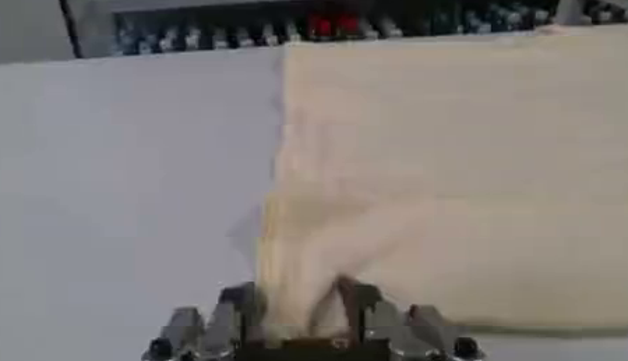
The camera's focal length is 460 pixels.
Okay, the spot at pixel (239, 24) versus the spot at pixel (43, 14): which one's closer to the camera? The spot at pixel (239, 24) is closer.
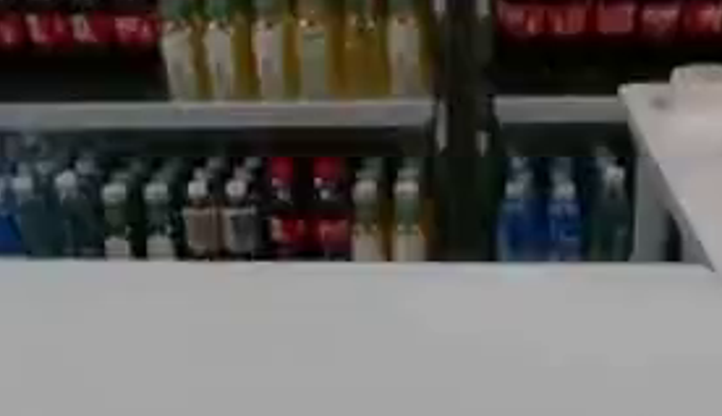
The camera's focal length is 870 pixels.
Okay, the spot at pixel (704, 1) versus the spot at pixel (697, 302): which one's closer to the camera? The spot at pixel (697, 302) is closer.
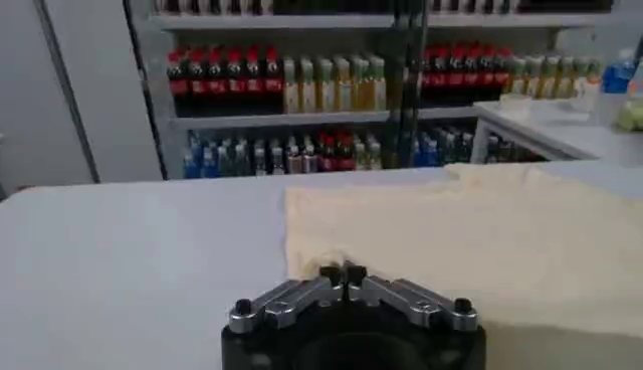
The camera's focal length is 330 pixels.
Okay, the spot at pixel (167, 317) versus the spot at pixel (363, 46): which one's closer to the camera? The spot at pixel (167, 317) is closer.
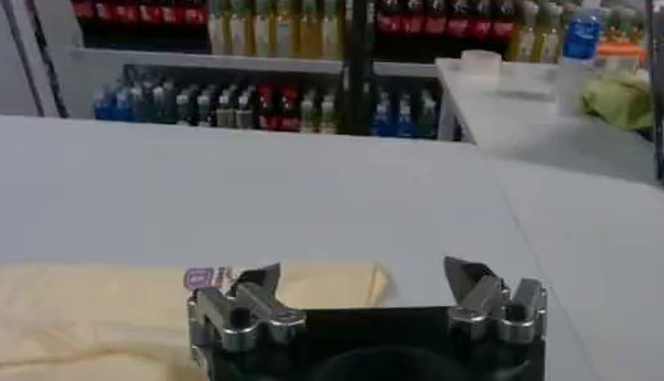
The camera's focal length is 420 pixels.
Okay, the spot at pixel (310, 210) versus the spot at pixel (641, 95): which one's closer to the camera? The spot at pixel (310, 210) is closer.
